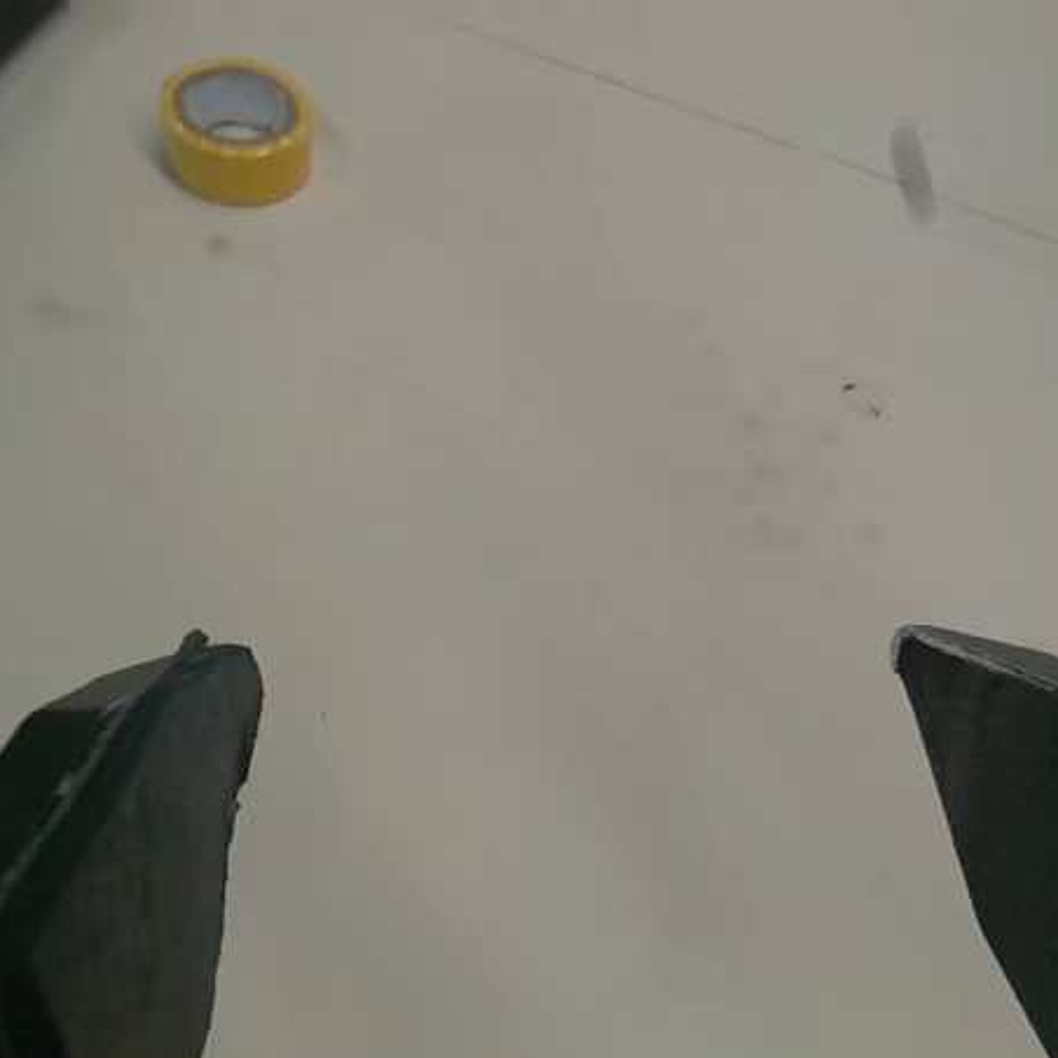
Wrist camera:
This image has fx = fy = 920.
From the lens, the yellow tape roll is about 29.0 centimetres away.
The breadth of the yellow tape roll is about 4.4 centimetres.
